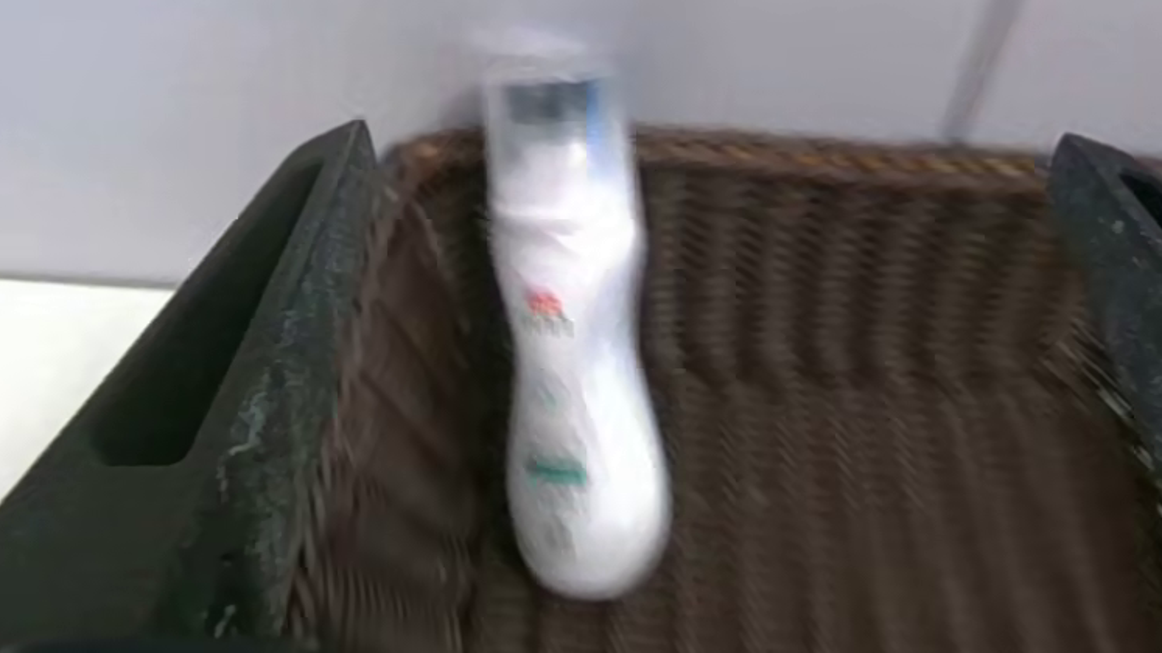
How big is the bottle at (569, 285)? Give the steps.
Physical span ≈ 17.3 cm
Edge pixels: (546, 32), (598, 601)
Span in pixels = √((598 - 546)² + (601 - 32)²) = 571 px
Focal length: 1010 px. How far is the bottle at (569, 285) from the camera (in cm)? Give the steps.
Depth = focal length × physical span / span in pixels = 1010 × 17.3 / 571 = 30.6 cm
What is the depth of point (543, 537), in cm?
29.9
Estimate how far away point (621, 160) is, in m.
0.297
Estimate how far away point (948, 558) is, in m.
0.331
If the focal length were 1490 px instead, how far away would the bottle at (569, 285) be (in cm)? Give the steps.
Depth = focal length × physical span / span in pixels = 1490 × 17.3 / 571 = 45.1 cm
